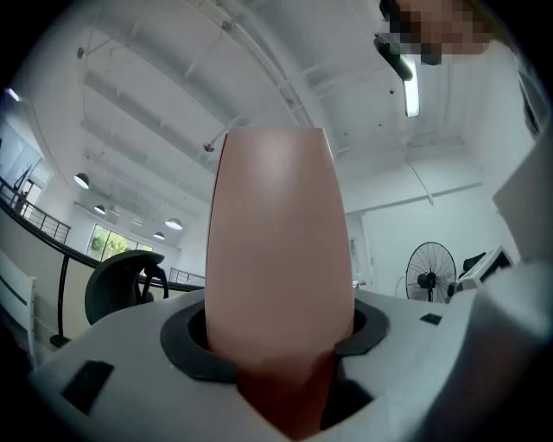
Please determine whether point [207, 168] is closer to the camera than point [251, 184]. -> Nope.
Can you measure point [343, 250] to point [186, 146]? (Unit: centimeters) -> 367.6 cm.
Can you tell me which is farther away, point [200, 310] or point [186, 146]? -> Point [186, 146].
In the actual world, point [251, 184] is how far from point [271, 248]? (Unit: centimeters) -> 4.1 cm.
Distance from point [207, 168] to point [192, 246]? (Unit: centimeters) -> 332.6 cm.
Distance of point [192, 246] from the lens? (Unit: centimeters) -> 468.4 cm.
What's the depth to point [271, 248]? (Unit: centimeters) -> 6.7 cm.
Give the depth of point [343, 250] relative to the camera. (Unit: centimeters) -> 6.4 cm.
